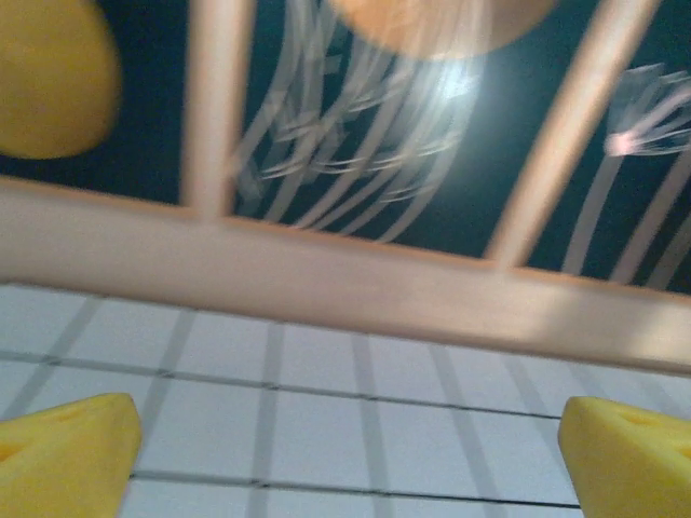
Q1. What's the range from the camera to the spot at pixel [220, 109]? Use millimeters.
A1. About 405mm from the camera.

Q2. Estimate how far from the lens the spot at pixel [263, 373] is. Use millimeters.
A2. It's roughly 434mm from the lens.

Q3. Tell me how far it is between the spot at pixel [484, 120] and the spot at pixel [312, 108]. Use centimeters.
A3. Around 17.2cm, point to point.

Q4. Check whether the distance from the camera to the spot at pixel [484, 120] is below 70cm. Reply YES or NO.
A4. YES

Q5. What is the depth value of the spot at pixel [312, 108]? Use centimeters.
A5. Somewhere near 41.0cm.

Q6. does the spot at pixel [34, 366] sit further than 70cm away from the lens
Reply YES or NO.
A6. NO

